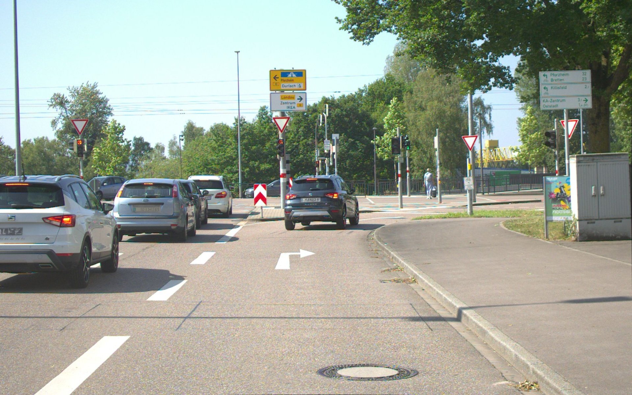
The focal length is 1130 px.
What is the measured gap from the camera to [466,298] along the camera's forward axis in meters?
13.3

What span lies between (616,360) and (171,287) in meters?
7.95

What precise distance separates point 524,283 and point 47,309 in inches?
237

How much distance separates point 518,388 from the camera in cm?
815

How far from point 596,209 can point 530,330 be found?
11.1 metres

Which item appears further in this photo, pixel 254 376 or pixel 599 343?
pixel 599 343

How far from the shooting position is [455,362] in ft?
30.7

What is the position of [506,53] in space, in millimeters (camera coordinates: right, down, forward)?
(4394, -3165, 25705)

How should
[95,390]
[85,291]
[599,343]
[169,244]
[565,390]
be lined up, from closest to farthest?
[565,390], [95,390], [599,343], [85,291], [169,244]

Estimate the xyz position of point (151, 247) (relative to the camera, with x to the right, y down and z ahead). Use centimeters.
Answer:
(-345, 113, 2400)

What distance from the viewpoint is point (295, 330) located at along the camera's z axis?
1135 centimetres

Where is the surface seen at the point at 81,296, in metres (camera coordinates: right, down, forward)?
(-2.95, 1.30, 14.32)

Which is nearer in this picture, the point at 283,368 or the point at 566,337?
the point at 283,368

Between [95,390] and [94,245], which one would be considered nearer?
[95,390]

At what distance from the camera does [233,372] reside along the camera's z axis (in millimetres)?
8846

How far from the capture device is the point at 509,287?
1419 centimetres

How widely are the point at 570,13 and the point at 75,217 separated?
12.7 m

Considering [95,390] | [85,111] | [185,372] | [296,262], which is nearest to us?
[95,390]

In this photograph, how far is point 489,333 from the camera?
10.7 metres

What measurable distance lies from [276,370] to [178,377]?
81 cm

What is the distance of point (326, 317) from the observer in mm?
12364

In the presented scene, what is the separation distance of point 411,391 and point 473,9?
18.5 m

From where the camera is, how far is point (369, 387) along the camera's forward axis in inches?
326
